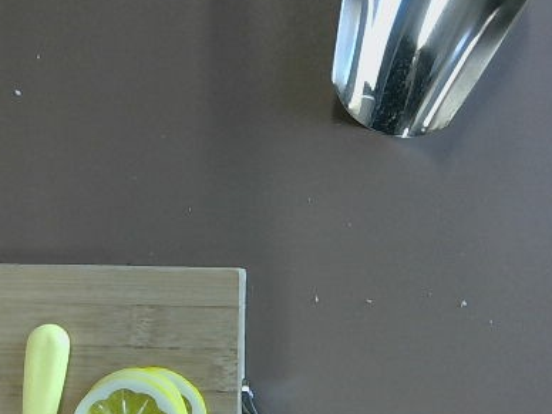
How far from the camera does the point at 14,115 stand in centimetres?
38.7

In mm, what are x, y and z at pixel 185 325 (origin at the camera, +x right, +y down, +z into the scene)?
(-48, 63, 354)

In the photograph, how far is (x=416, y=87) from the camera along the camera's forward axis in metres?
0.347

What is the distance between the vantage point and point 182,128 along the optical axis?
37.7 cm

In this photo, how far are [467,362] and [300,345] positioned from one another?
92mm

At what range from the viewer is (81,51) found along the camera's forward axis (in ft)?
1.264

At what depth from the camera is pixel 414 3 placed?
0.345 meters

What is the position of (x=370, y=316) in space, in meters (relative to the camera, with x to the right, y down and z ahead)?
(0.052, 0.061, 0.360)

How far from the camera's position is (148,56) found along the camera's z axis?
1.251 ft

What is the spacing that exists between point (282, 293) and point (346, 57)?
133 millimetres

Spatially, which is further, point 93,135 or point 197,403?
point 93,135

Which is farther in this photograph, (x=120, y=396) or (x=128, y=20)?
(x=128, y=20)

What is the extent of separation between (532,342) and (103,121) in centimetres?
26.9

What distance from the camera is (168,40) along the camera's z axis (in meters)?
0.381

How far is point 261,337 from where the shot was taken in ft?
1.197

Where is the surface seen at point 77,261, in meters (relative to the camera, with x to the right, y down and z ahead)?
(-0.111, 0.030, 0.378)

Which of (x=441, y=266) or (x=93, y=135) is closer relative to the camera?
(x=441, y=266)

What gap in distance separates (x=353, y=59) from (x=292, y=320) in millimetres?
146

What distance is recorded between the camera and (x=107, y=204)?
37.8 centimetres

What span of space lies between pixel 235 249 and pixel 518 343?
0.164 metres

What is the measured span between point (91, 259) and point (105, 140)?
68 mm
